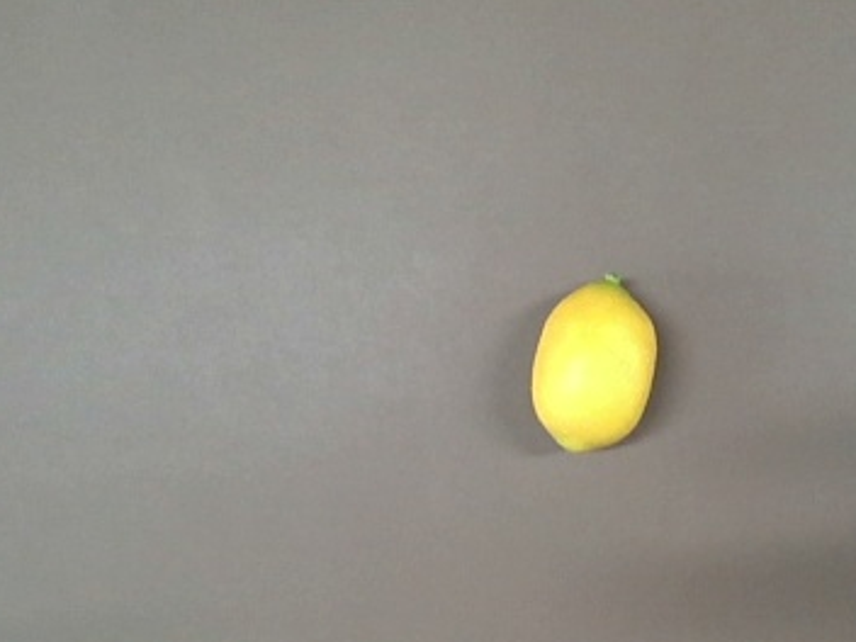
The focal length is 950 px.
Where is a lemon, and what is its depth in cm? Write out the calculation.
Position in the image: (592, 373)
Edge pixels: (579, 450), (610, 275)
Apparent size = sqrt((610 - 579)^2 + (450 - 275)^2) = 178 px
Physical size ≈ 9.1 cm
Depth = focal length * physical size / apparent size = 950 * 9.1 / 178 = 48.6 cm
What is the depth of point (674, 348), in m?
0.522
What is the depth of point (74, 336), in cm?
52.6
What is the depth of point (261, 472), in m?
0.532
